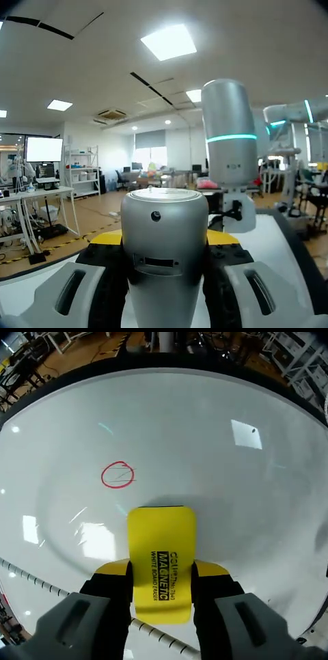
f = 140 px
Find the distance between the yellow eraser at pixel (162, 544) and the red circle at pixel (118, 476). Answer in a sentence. The distance of the yellow eraser at pixel (162, 544) from the red circle at pixel (118, 476) is about 75 millimetres.
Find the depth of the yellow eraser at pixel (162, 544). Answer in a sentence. From the viewpoint of this photo, the yellow eraser at pixel (162, 544) is 94 millimetres away.
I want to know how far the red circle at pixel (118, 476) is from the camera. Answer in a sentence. From the lens, the red circle at pixel (118, 476) is about 129 millimetres away.
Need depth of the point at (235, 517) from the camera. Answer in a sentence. As far as I can tell, the point at (235, 517) is 124 millimetres from the camera.
